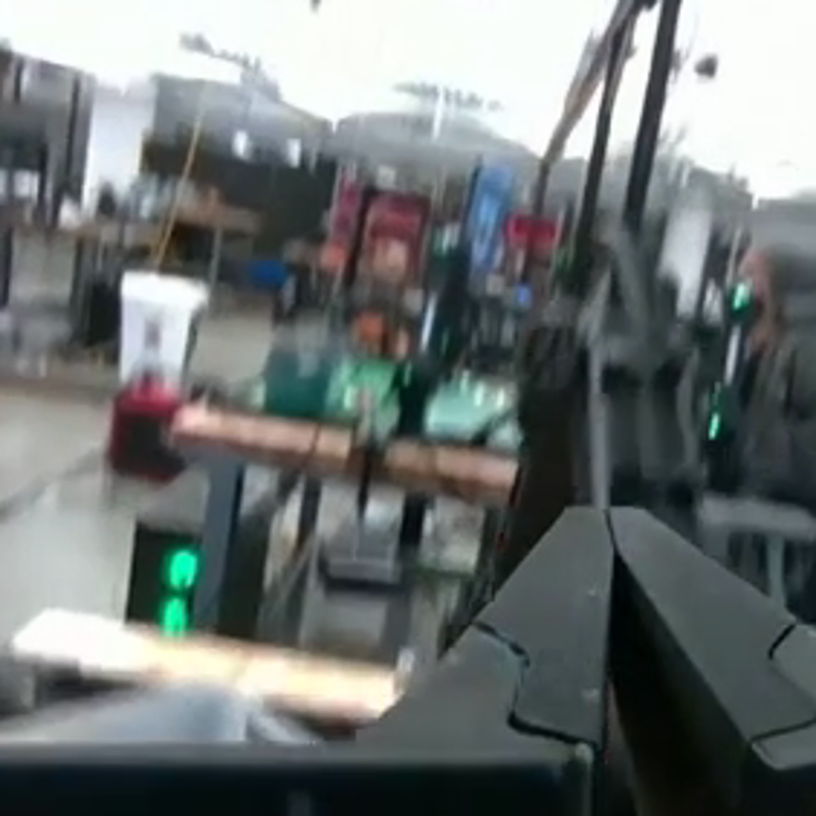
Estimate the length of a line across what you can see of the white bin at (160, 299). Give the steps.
Actual size ~ 33.5 cm
Edges: (123, 327), (192, 330)
Size in the image = sqrt((192 - 123)**2 + (330 - 327)**2) = 69 px
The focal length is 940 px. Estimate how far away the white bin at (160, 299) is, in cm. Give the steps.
Depth = focal length * actual size / size in the image = 940 * 33.5 / 69 = 456.4 cm
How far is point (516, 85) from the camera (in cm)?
446.2
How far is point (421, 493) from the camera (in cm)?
167.9
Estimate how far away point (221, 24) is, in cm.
445.9
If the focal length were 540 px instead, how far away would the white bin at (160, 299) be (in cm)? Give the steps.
Depth = focal length * actual size / size in the image = 540 * 33.5 / 69 = 262.2 cm
